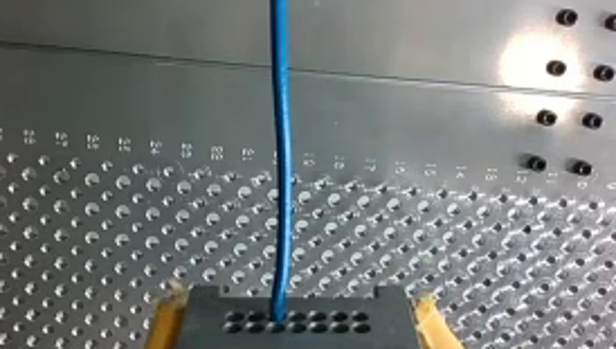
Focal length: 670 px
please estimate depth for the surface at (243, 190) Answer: 44.6 centimetres
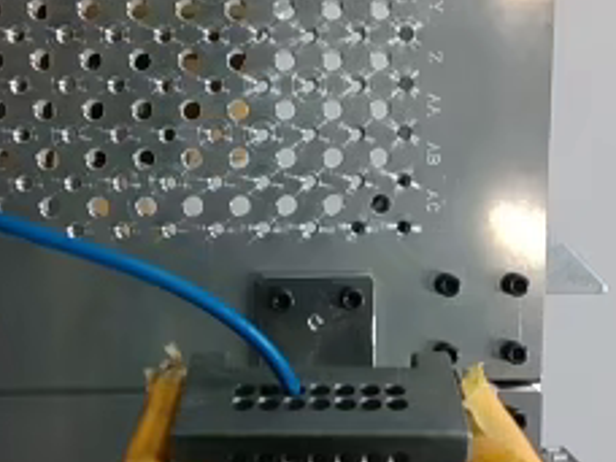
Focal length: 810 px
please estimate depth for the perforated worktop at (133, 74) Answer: 34.3 centimetres
